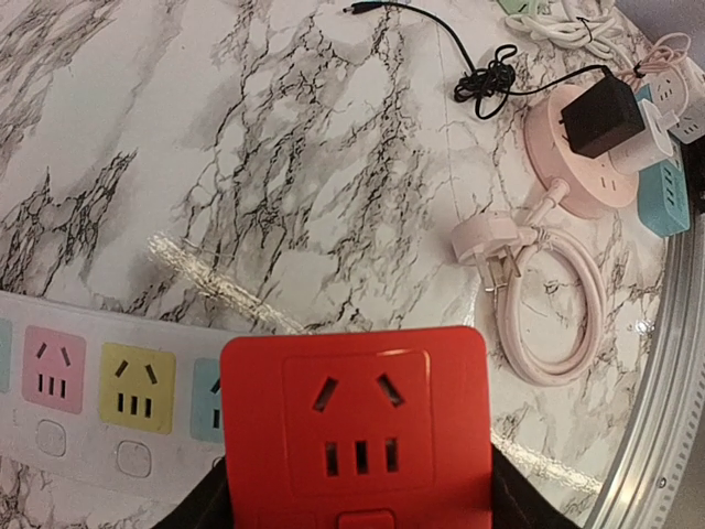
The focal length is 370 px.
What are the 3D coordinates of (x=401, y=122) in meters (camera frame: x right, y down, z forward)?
(0.026, -0.091, 0.213)

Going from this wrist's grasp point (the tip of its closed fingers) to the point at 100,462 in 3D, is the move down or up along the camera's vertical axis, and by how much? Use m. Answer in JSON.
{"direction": "down", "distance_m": 0.028}

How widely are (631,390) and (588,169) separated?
0.173m

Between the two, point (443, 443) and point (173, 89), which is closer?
point (443, 443)

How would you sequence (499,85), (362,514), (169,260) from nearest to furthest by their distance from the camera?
1. (362,514)
2. (169,260)
3. (499,85)

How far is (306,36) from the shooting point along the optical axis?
0.210 meters

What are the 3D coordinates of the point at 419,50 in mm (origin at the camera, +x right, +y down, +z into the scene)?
(42, -157, 229)

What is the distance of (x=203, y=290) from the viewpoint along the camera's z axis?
0.557 feet

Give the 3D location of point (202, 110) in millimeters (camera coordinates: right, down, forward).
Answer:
(-89, -91, 185)

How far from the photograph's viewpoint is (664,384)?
24.0 cm

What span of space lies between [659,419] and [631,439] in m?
0.045

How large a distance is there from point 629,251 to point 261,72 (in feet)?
0.993

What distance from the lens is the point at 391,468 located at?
0.227 ft

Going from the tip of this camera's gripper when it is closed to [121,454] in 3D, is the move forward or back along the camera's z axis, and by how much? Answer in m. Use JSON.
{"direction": "forward", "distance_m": 0.028}

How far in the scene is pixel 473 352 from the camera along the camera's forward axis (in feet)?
0.251

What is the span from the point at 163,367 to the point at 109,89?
17.0cm

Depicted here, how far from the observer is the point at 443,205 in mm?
210

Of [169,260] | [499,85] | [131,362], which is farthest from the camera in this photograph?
[499,85]

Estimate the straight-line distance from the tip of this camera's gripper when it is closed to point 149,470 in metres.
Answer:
0.098

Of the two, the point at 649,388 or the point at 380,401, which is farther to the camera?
the point at 649,388

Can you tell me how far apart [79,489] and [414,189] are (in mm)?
250

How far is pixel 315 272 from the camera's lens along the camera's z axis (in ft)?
0.607

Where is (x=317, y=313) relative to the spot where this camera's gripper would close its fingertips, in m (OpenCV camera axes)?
(-0.021, -0.033, 0.089)

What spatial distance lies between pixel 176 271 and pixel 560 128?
248mm

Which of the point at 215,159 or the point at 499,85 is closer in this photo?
the point at 215,159

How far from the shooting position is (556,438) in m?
0.204

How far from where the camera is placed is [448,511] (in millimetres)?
68
